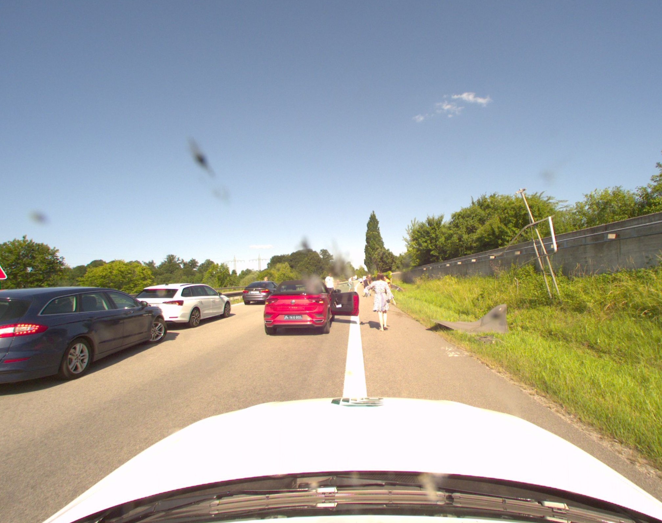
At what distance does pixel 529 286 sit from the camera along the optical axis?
35.0 ft

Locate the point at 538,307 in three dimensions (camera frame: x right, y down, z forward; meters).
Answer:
(6.40, 1.38, 9.28)

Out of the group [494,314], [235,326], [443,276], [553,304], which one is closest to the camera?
[553,304]

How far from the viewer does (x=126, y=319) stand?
6.88 meters

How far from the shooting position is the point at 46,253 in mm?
34414

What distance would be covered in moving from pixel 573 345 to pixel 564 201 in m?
17.5

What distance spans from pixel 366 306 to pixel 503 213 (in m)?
9.67

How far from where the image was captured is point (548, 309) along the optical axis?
28.3ft

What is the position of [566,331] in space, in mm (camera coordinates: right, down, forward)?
(5592, 1630, 7066)

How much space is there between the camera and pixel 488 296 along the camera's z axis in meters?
12.9

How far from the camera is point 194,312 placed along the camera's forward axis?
10832 mm

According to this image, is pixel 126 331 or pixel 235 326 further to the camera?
pixel 235 326

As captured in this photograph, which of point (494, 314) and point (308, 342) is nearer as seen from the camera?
point (308, 342)

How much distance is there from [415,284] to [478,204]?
40.2 feet

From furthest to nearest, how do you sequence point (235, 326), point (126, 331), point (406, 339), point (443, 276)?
point (443, 276)
point (235, 326)
point (406, 339)
point (126, 331)

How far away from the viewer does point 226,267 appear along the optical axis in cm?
7531

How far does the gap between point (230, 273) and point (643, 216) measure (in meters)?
77.1

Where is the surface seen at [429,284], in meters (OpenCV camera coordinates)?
(7.85, 1.78, 24.46)

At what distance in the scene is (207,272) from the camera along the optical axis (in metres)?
75.6

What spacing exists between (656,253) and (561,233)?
6083 millimetres

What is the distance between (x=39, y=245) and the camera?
34.5 metres

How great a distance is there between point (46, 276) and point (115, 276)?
8.21m

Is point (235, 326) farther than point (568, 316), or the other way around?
point (235, 326)
